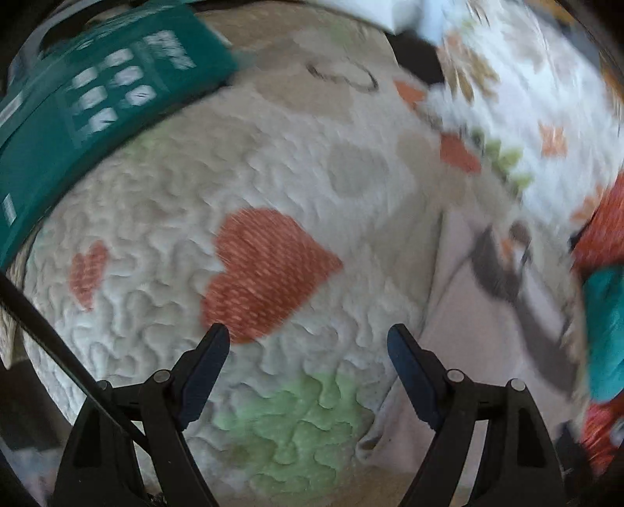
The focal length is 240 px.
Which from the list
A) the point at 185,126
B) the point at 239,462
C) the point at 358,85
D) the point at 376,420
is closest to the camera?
the point at 239,462

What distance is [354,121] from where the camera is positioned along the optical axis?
8.42 inches

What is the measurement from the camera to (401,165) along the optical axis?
8.15 inches

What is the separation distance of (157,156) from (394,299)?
206 mm

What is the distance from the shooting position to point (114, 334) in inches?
4.23

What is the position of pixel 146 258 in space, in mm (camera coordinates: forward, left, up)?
(126, 101, 2)

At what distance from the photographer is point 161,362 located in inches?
4.19

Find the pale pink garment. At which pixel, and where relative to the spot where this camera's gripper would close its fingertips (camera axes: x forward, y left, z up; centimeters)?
[480,351], offset (3.2, -15.4, -4.6)

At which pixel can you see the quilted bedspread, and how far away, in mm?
[164, 218], 135 mm

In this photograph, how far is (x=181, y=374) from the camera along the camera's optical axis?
6.9 cm

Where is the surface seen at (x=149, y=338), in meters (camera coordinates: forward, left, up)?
(0.110, 0.091, -0.044)

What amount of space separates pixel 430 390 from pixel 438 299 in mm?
122

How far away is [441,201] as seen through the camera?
0.694ft

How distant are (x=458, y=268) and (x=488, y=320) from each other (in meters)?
0.063

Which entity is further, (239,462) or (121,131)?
(121,131)

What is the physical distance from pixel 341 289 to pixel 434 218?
0.125m

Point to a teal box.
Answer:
[98,105]

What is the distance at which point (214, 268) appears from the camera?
0.434 feet

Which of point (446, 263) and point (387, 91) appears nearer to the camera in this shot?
point (446, 263)

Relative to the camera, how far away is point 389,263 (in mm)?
166
